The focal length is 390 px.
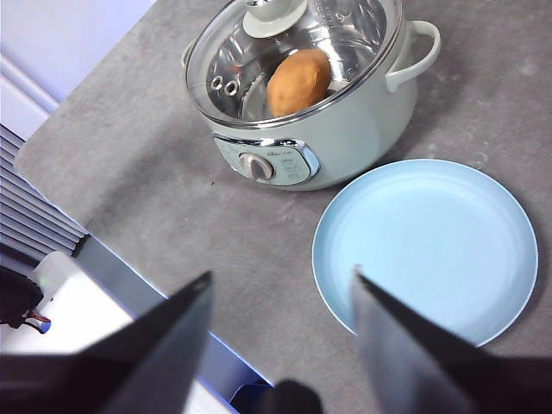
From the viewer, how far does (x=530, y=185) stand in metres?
0.38

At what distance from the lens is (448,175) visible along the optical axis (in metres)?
0.40

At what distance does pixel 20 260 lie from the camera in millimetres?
1397

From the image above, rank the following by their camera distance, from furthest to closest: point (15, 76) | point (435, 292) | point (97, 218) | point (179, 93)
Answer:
point (15, 76)
point (179, 93)
point (97, 218)
point (435, 292)

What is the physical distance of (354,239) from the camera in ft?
1.36

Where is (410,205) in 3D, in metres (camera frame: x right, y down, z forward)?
(0.134, 0.000, 0.411)

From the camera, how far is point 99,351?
0.260 feet

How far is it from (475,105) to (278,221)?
26.2 centimetres

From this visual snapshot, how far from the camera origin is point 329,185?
1.430 feet

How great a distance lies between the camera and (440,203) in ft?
1.31

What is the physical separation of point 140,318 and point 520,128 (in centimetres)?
44.2

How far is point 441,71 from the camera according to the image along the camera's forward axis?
19.15 inches

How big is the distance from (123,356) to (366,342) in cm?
6.9

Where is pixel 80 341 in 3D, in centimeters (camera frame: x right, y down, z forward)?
(-25.0, 16.8, 48.3)

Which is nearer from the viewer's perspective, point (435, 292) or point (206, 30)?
point (435, 292)

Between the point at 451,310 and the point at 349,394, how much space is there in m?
0.12

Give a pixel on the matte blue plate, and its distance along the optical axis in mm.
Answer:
(431, 245), 383 mm
